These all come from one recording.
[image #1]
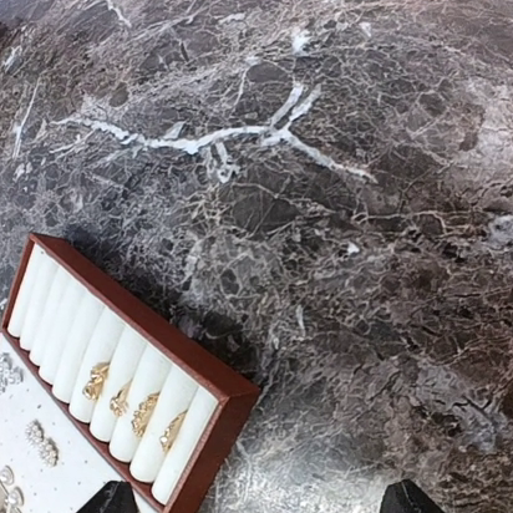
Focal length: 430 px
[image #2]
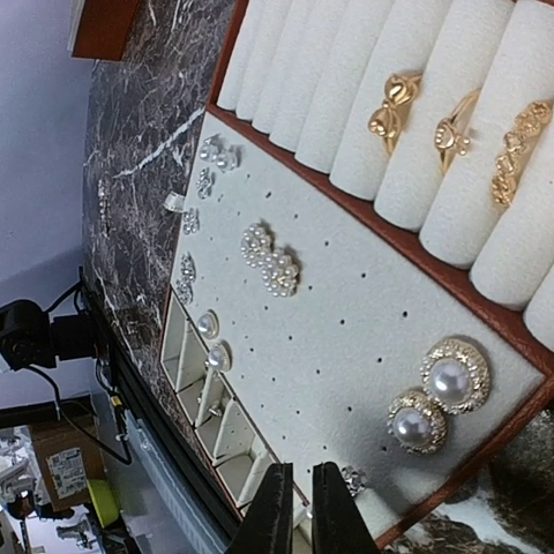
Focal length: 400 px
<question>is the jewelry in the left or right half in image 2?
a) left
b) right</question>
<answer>b) right</answer>
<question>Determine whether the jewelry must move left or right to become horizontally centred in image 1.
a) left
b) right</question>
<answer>b) right</answer>
